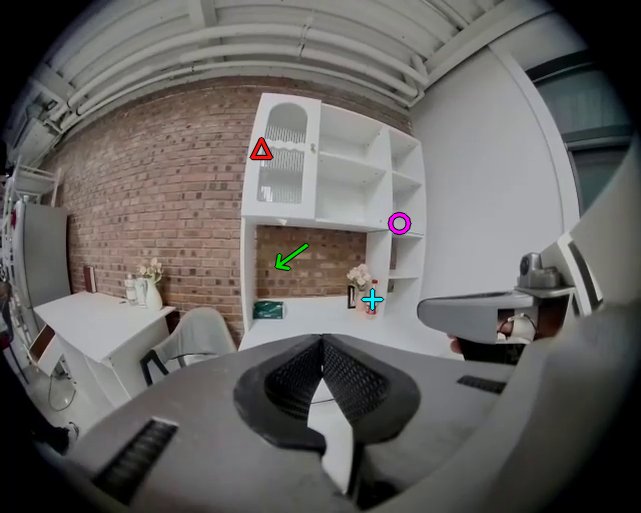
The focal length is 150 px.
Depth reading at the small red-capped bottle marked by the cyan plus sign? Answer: 80.3 cm
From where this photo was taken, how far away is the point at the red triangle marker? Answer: 54.9 cm
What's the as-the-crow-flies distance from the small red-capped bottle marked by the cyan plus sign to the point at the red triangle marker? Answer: 92.5 cm
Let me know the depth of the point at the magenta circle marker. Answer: 104.4 cm
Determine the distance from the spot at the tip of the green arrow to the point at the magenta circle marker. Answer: 91.5 cm
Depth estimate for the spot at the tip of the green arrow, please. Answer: 93.3 cm
